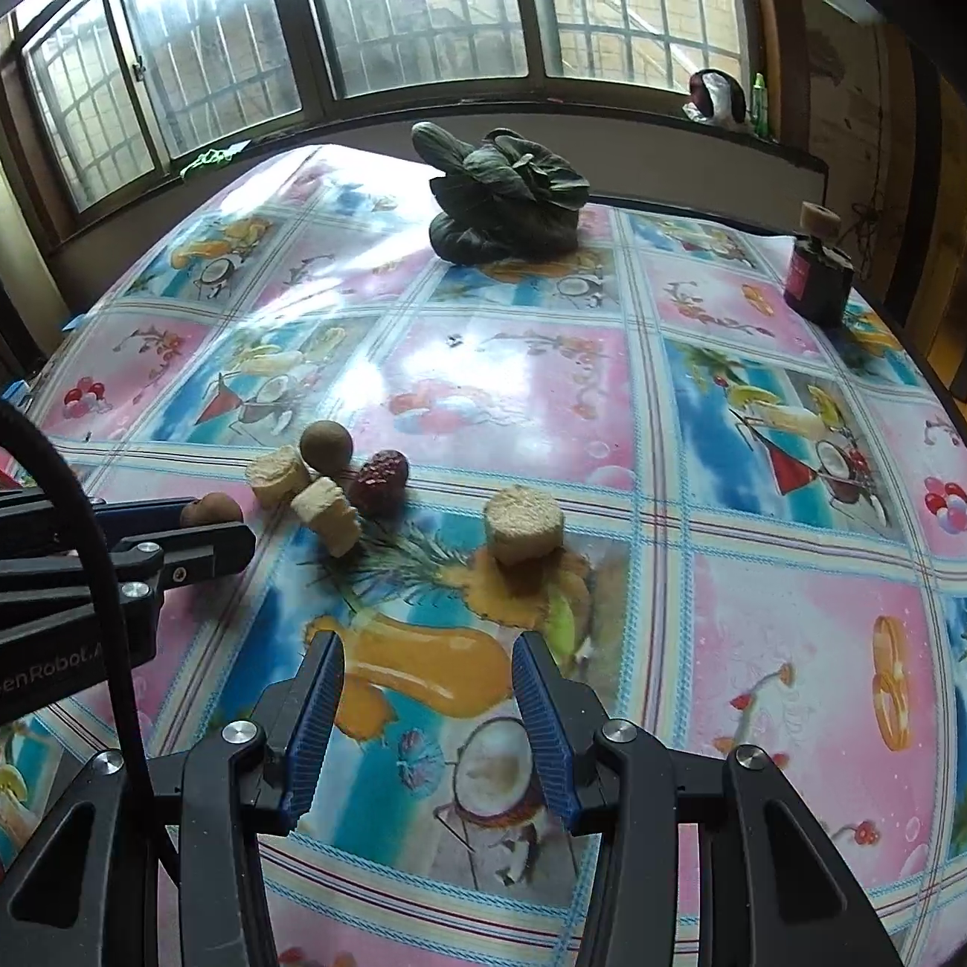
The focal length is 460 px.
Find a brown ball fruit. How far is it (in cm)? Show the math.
Position in the image: (324, 445)
Edge pixels: (305, 429), (349, 464)
Apparent size = sqrt((349 - 305)^2 + (464 - 429)^2) = 56 px
Real size: about 2.4 cm
Distance = focal length * real size / apparent size = 460 * 2.4 / 56 = 19.7 cm
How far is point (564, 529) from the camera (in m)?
0.161
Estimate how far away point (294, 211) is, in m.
0.356
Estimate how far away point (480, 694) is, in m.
0.133
